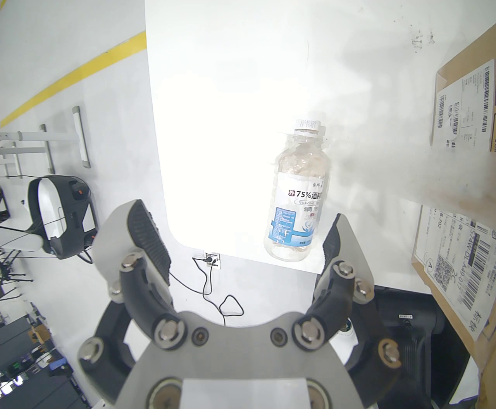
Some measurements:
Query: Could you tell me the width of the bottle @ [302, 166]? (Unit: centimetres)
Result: 5.8 centimetres
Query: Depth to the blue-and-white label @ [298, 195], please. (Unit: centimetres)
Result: 21.9 centimetres
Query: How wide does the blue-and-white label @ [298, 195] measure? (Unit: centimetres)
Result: 5.3 centimetres
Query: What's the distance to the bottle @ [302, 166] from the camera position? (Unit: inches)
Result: 8.4 inches
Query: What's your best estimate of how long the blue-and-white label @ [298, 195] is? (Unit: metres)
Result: 0.087 metres
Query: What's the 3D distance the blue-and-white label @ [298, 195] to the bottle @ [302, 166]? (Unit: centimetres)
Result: 3.3 centimetres
